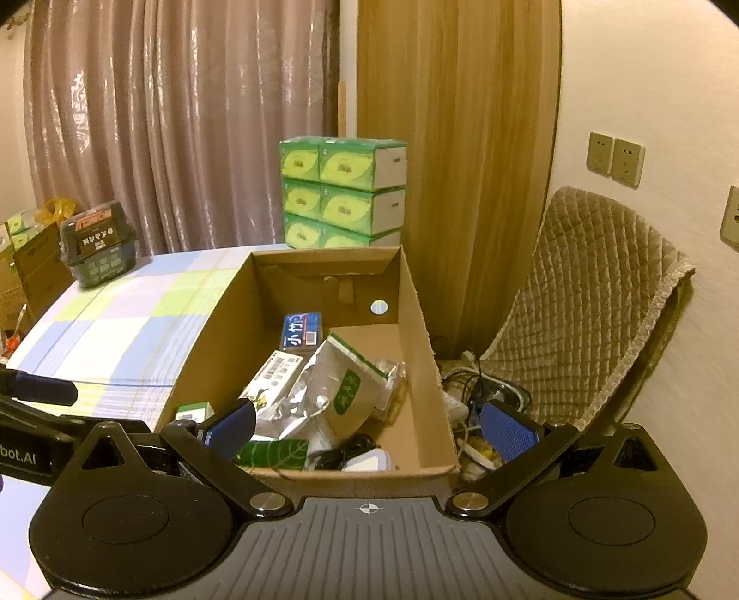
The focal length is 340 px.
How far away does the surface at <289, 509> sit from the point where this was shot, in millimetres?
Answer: 55 mm
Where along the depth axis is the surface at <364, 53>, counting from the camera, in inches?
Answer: 22.5 in
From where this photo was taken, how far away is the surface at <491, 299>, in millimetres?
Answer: 974 mm
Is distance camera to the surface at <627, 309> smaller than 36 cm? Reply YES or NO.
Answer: NO
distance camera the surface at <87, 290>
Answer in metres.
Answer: 0.639 m
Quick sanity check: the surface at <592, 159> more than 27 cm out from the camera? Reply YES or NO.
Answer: YES
